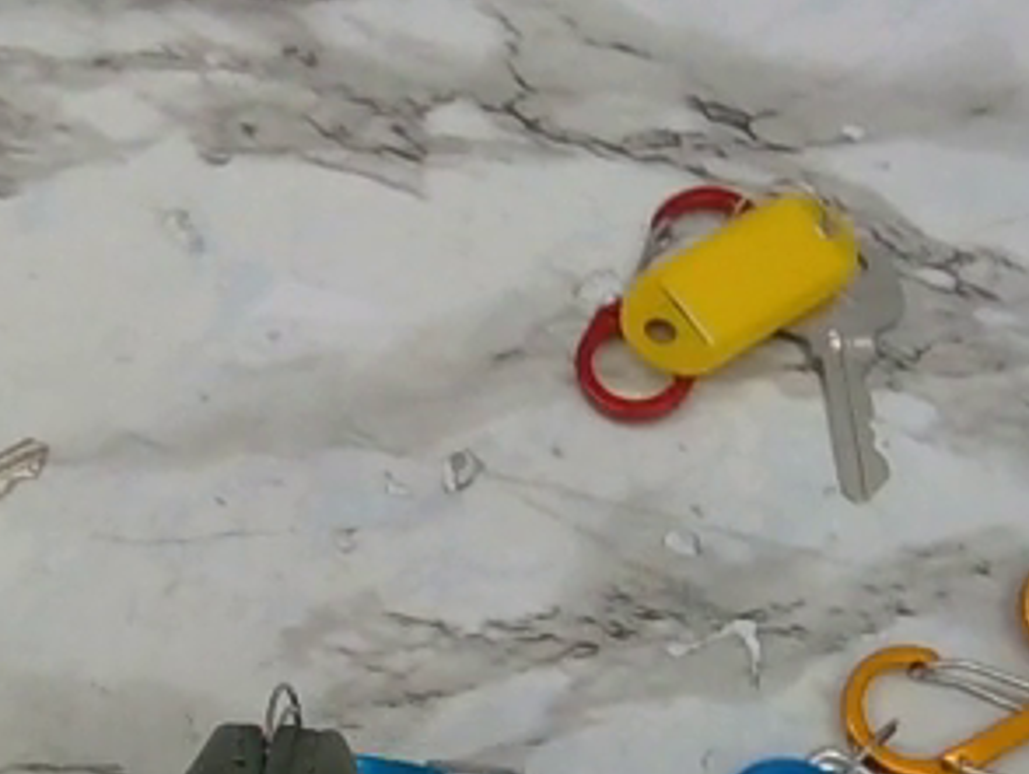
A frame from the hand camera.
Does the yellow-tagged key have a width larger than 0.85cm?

yes

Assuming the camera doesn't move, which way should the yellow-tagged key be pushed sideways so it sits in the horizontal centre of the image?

left

